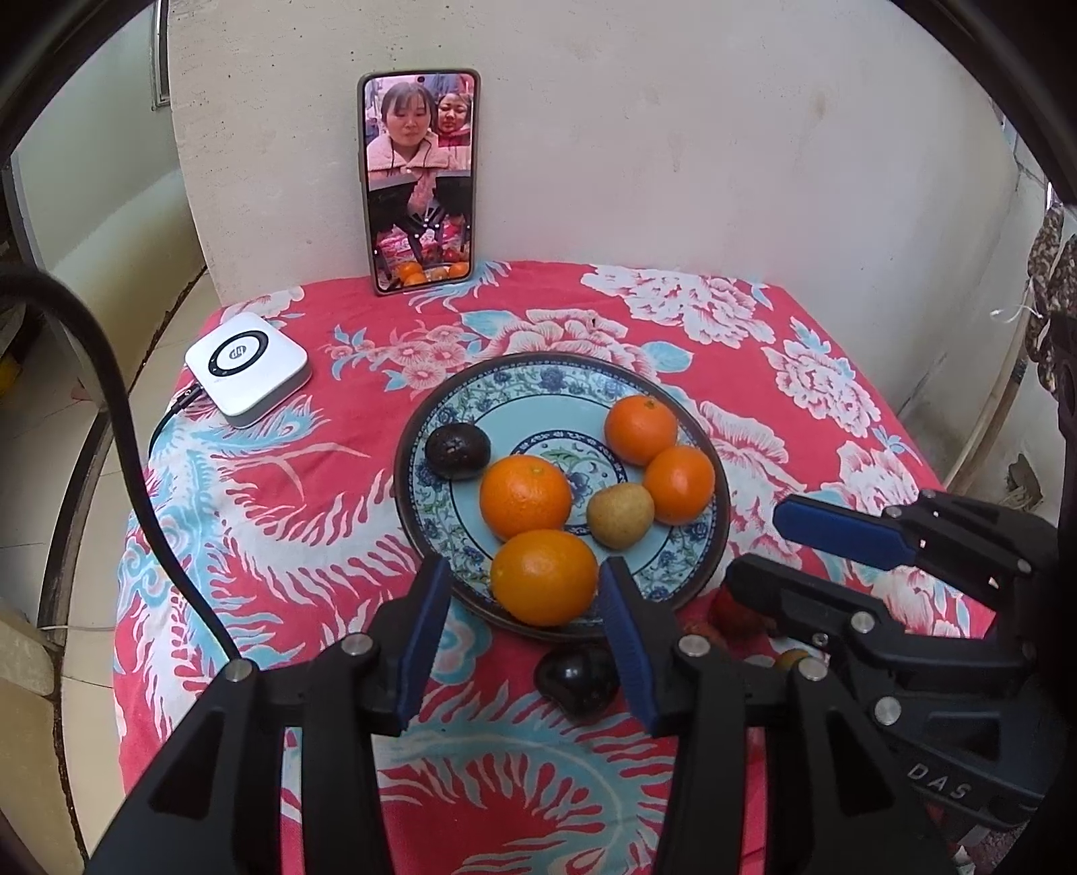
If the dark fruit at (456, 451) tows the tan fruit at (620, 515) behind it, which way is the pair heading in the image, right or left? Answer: Left.
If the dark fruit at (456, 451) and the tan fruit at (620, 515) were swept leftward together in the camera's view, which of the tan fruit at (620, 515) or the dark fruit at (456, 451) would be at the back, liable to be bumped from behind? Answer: The tan fruit.
